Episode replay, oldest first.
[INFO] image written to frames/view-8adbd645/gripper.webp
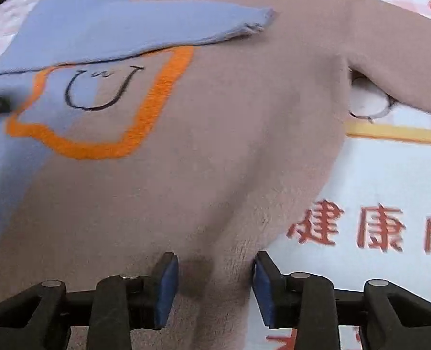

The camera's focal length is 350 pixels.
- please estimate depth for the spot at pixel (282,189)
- 183 millimetres
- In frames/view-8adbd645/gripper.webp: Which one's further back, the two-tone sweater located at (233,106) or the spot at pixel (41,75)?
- the spot at pixel (41,75)
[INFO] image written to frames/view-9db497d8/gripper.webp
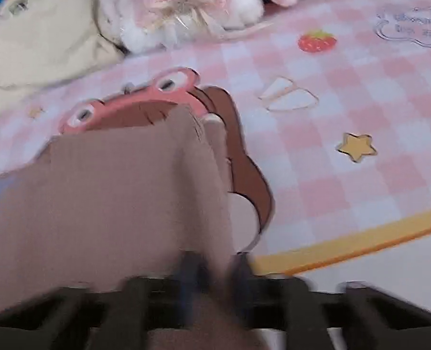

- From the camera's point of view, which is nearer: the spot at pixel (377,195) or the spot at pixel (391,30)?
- the spot at pixel (377,195)
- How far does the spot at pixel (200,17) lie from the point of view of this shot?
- 338 millimetres
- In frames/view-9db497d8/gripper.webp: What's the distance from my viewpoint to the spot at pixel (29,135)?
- 337 millimetres
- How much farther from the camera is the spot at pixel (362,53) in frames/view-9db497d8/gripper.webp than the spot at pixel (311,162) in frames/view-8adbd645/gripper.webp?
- 95 millimetres
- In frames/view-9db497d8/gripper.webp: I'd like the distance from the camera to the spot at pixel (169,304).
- 89 millimetres
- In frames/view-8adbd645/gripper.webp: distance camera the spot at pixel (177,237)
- 179 millimetres
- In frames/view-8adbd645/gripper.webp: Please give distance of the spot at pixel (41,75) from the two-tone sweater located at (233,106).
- 193 millimetres
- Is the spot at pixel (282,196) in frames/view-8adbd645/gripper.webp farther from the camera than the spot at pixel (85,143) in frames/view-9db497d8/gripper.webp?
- no
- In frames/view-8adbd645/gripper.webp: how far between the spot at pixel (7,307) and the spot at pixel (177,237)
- 111 millimetres
